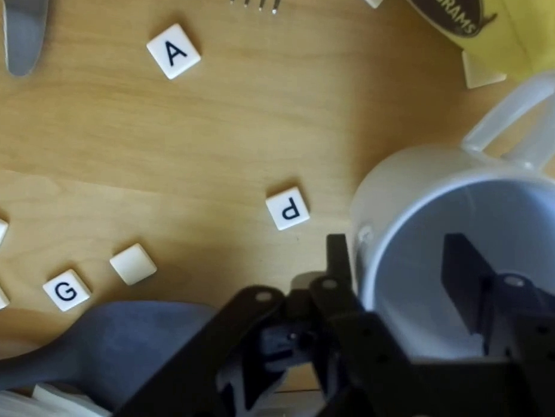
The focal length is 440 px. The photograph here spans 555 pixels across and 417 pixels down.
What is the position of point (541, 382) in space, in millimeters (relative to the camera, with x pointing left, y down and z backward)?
(-48, 32, -75)

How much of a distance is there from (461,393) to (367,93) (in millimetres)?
162

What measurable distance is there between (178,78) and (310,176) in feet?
0.267

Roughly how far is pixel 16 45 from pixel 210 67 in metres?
0.090

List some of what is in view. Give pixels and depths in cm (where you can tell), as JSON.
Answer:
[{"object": "white mug", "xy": [502, 213]}, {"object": "letter tile", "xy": [288, 208], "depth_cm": 23.3}]

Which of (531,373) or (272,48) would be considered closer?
(531,373)

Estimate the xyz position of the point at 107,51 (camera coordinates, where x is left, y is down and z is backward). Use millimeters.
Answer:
(81, -75, -220)

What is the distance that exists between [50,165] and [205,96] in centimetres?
8.9

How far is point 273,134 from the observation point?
0.738ft

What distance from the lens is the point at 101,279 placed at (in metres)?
0.256

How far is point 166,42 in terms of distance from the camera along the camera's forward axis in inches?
8.40

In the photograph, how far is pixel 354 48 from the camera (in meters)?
0.209

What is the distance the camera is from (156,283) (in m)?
0.255

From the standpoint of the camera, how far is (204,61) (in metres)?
0.217

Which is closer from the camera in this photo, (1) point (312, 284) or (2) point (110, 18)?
(1) point (312, 284)

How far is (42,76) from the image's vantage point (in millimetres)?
226

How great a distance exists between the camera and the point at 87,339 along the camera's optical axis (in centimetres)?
25.5

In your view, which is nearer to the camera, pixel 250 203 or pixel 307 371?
pixel 250 203
